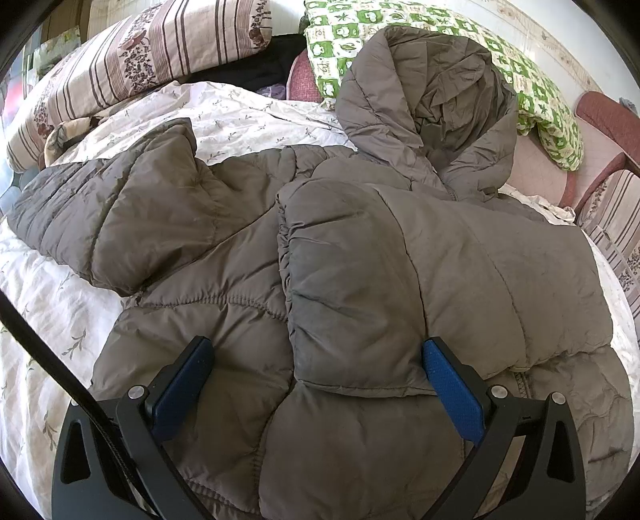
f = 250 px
Q1. Tell me how far into the scene the spot at pixel (375, 427) sits, measured from the camera. [inches]
A1. about 3.2 inches

Q2. Kindly provide the distance between the spot at pixel (375, 427) and the spot at pixel (199, 131). [inches]
A2. about 15.7 inches

Q3. Calculate the distance from the spot at pixel (254, 165) to the spot at pixel (445, 458). [inches]
A3. about 10.3 inches

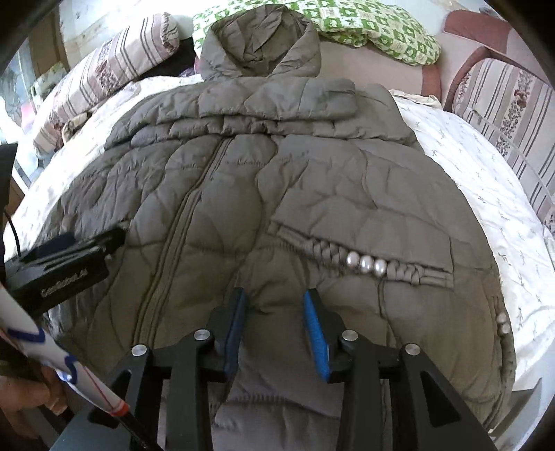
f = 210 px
Q4. Tell me how far into the scene the spot at pixel (237, 227) sits, measured from the camera. [inches]
A4. about 5.7 inches

Q5. Kindly provide the distance between the spot at pixel (263, 111) and the spot at pixel (232, 190). [inches]
A5. about 5.2 inches

Q6. Calculate the distance from the spot at pixel (130, 123) to the spot at pixel (359, 320). [inches]
A6. about 14.7 inches

